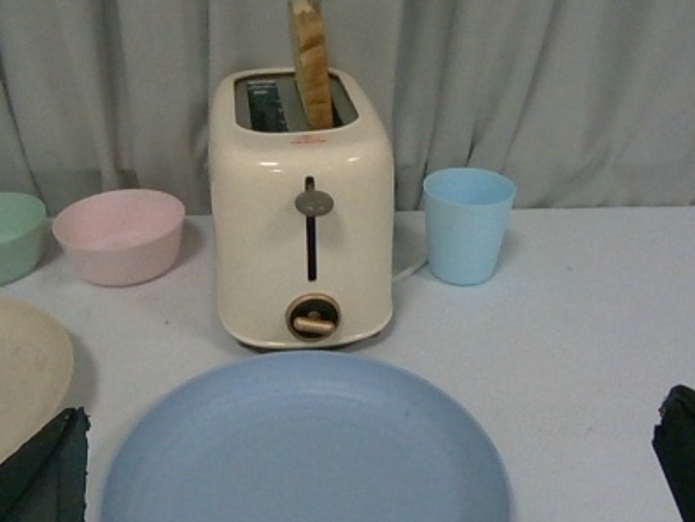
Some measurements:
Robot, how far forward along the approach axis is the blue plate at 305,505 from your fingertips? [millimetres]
195 mm
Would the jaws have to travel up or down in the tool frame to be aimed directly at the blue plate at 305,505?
down
